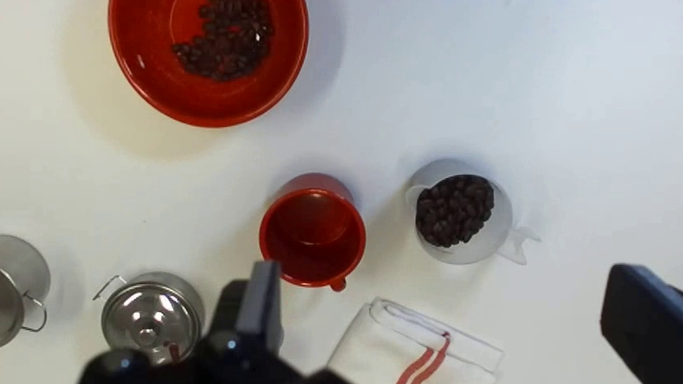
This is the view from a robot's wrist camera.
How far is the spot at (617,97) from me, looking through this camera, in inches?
21.7

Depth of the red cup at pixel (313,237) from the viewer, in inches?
23.1

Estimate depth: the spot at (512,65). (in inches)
21.4

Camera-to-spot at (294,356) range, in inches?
24.7

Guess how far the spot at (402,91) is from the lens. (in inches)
21.7

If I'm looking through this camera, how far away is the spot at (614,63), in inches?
21.4

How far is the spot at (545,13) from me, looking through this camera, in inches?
21.0

